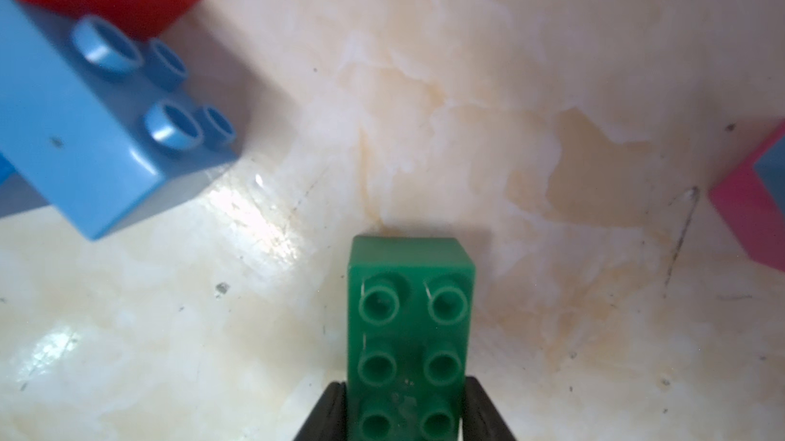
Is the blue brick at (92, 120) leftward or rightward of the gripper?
left
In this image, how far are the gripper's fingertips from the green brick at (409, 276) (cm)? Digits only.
4.0
